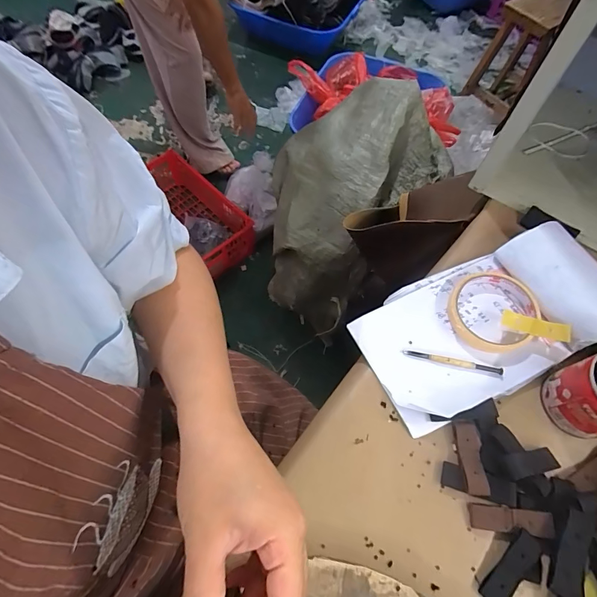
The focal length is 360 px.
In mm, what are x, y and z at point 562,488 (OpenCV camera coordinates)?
(225, 162, 309)

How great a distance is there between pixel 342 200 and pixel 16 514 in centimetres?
79.4

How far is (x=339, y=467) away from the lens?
323 mm

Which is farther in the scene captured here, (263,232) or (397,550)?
(263,232)

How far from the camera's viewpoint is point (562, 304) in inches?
14.63

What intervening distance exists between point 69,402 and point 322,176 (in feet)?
2.554

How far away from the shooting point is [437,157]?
908mm

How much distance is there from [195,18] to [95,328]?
2.896 feet

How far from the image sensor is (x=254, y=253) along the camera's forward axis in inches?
51.10

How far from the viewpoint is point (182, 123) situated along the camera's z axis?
4.230ft

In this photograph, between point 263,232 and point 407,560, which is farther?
point 263,232

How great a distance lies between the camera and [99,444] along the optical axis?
23.5cm

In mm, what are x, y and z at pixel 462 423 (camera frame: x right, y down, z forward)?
(154, 117, 341)

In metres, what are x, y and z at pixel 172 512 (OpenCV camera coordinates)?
(-0.112, 0.190, 0.322)

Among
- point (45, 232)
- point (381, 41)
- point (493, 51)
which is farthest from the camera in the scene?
point (381, 41)

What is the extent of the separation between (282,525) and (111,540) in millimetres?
145

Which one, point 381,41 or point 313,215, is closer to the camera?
point 313,215

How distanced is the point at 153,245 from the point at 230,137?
5.101 ft

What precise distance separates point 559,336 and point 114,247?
1.317ft

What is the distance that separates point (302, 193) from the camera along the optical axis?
34.90 inches

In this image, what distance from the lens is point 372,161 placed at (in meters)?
0.847

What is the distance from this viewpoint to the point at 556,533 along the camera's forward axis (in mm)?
293

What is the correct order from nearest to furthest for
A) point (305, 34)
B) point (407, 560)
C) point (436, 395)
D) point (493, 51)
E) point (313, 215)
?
1. point (407, 560)
2. point (436, 395)
3. point (313, 215)
4. point (493, 51)
5. point (305, 34)
